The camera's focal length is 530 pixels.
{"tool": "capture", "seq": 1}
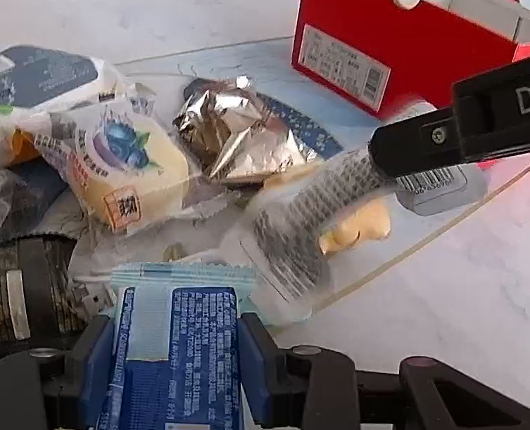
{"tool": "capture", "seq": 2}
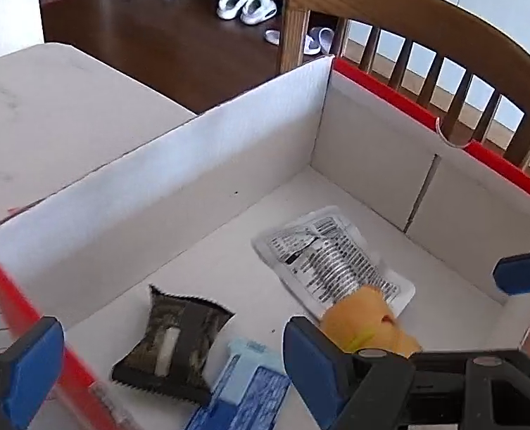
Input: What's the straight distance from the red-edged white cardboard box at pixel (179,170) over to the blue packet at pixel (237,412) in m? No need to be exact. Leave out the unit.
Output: 0.15
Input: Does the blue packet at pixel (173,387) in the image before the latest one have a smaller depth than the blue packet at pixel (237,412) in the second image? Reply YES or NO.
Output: YES.
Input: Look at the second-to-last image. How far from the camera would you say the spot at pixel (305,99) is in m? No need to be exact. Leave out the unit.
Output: 0.44
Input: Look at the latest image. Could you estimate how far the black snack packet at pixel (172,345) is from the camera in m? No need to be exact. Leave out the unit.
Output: 0.28
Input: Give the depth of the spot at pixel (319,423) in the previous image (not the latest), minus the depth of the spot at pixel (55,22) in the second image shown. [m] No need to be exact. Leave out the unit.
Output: -2.04
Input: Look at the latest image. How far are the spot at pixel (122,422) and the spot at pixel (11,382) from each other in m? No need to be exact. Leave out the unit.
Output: 0.10
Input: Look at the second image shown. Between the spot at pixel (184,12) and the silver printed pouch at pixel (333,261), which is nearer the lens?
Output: silver printed pouch at pixel (333,261)
